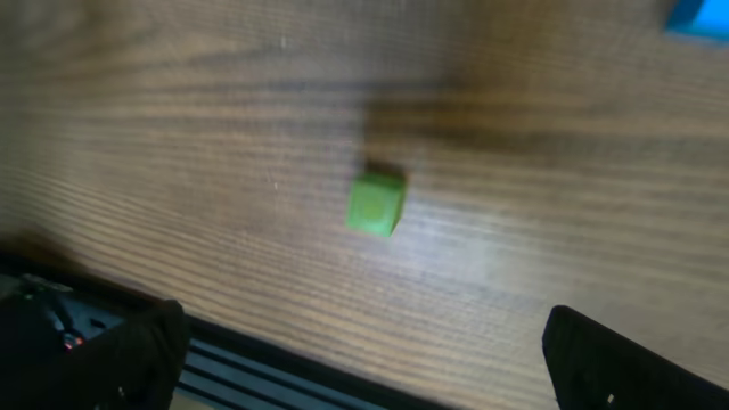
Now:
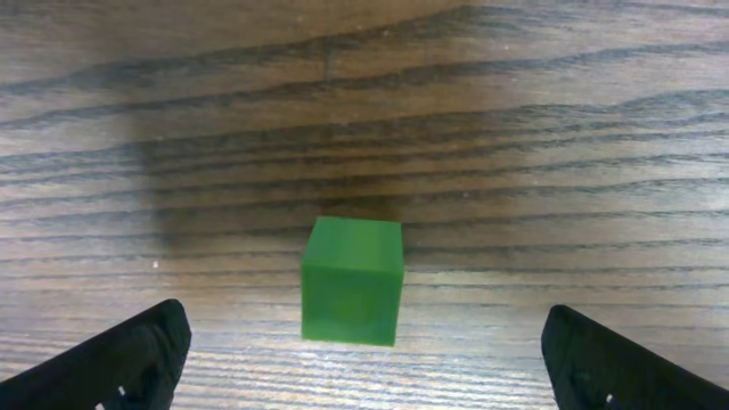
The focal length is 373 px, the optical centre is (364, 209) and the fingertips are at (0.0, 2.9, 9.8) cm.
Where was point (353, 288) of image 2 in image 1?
[374, 201]
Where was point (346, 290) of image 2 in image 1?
[370, 202]
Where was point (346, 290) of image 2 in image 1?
[370, 202]
